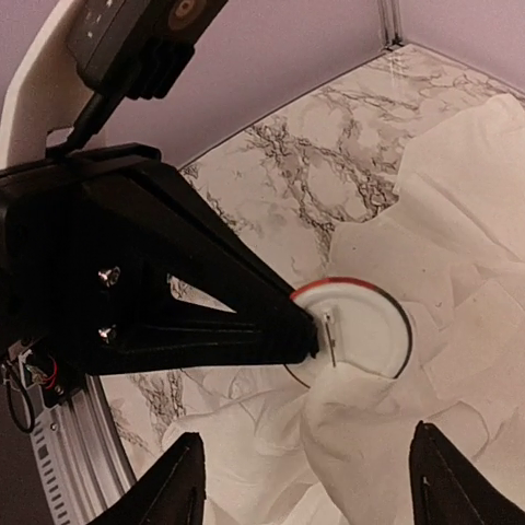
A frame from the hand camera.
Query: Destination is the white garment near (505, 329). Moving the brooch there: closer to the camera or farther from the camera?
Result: farther
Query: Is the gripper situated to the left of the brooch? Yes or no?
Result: Yes
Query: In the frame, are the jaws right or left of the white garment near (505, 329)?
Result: left
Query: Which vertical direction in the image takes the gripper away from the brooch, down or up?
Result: down
